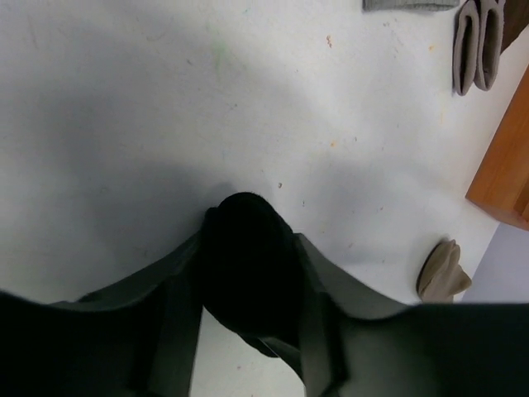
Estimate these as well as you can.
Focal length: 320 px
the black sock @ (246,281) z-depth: 12.7 centimeters
